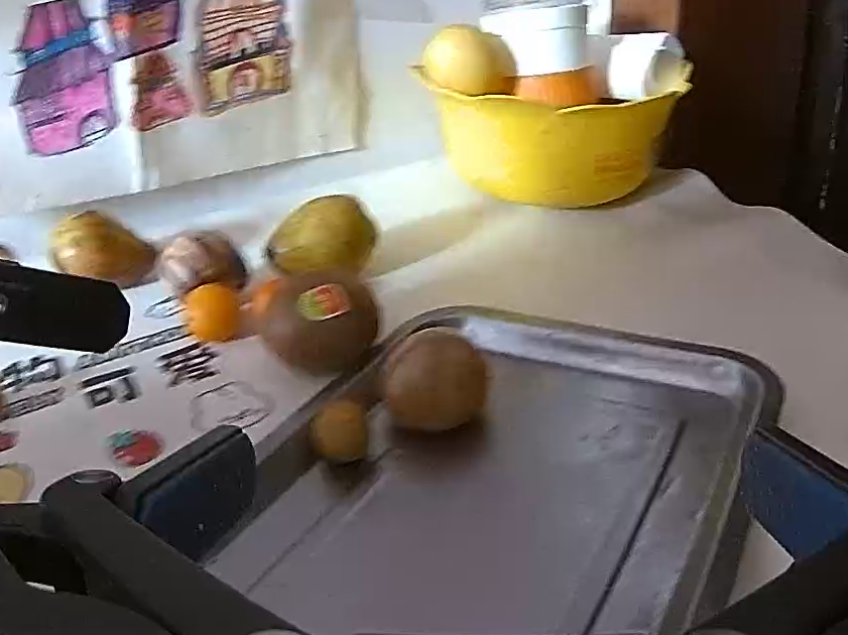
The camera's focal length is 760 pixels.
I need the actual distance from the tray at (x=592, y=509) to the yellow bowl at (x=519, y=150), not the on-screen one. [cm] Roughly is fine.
30cm
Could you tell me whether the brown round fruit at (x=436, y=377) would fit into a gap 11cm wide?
yes
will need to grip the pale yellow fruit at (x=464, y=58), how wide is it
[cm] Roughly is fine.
7cm
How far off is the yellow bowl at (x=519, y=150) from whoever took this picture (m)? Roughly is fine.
0.53m
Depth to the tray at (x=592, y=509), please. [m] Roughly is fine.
0.29m
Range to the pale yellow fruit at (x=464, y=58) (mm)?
511mm
